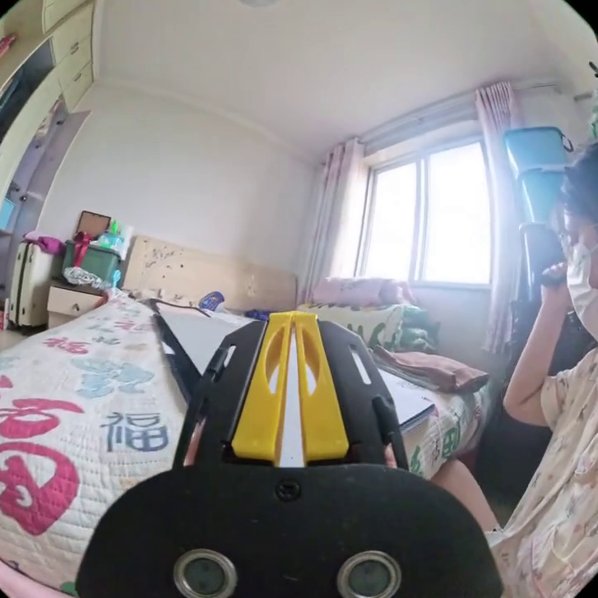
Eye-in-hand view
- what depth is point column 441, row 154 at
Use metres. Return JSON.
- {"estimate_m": 2.200}
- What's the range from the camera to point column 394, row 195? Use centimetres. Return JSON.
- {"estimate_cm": 276.8}
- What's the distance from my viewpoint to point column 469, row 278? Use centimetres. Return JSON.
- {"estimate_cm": 185.4}
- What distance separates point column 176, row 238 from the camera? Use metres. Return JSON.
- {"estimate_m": 2.748}
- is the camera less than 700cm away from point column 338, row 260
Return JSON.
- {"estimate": true}
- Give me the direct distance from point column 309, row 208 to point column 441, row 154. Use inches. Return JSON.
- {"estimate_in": 85.0}
